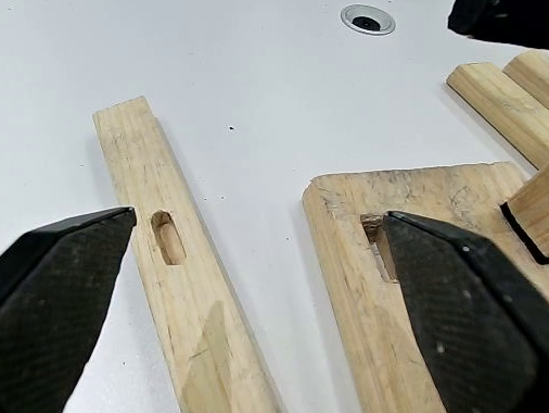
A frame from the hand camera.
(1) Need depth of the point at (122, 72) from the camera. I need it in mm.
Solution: 255mm
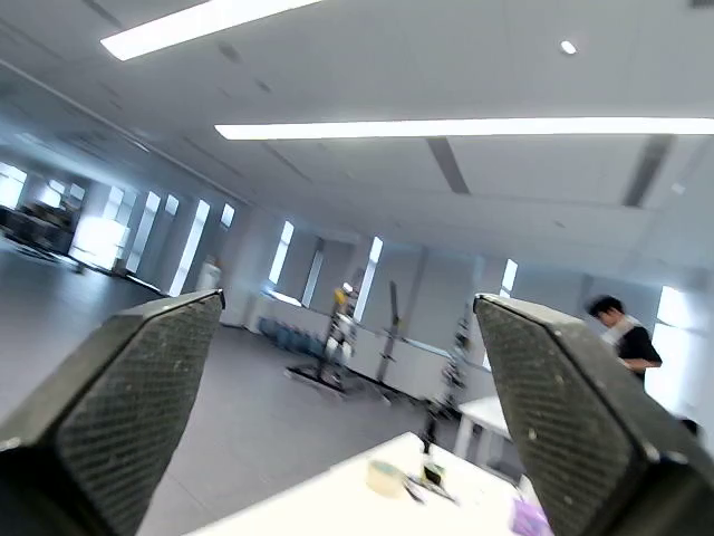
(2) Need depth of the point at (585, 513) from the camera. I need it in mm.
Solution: 54mm
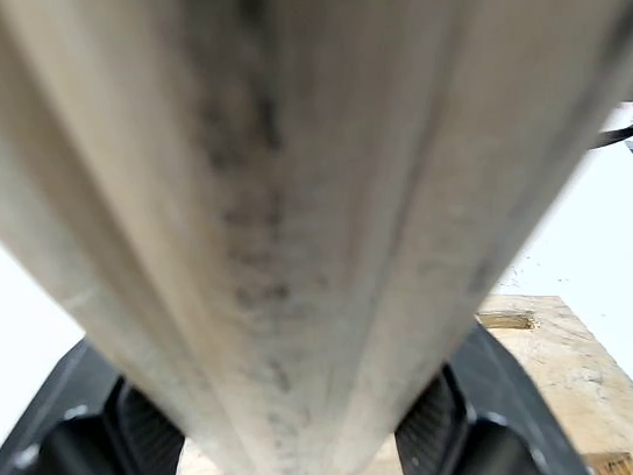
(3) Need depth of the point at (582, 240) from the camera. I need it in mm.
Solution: 367mm
